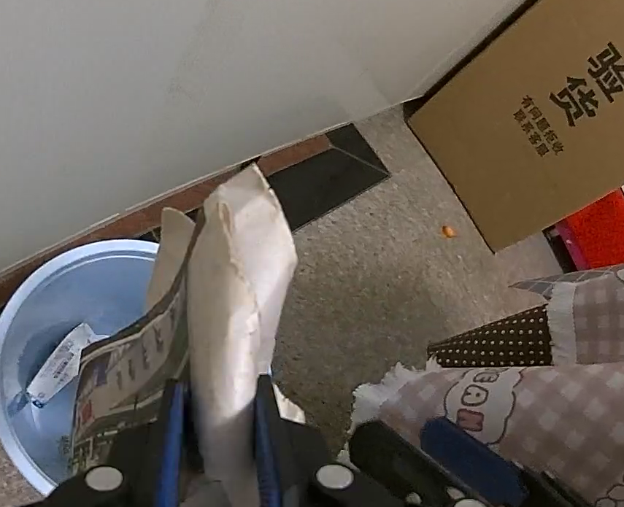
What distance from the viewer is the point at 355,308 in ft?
2.739

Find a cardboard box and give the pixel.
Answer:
[596,90]

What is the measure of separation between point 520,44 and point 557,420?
94.1cm

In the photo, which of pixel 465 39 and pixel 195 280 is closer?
pixel 195 280

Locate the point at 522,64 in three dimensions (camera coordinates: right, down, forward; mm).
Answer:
(520, -442, 919)

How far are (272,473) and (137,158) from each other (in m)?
0.454

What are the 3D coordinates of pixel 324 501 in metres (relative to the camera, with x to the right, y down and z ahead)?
(0.004, 0.044, 0.072)

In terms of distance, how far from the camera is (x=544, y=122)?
0.946 metres

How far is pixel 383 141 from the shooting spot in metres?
1.094

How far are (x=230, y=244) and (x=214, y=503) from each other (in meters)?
0.067

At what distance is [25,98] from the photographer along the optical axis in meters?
0.250

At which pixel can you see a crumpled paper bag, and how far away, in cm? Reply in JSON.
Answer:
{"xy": [244, 301], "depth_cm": 10.9}

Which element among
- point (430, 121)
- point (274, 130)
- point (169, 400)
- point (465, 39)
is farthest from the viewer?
point (430, 121)

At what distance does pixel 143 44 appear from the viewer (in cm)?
29.5

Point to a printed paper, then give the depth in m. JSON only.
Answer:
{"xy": [123, 376], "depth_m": 0.135}

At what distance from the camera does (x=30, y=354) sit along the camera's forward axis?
39.8 cm

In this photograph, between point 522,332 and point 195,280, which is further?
point 522,332

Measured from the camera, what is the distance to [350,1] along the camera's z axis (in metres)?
0.436

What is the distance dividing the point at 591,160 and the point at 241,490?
43.35 inches

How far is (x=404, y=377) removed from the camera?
1.216ft
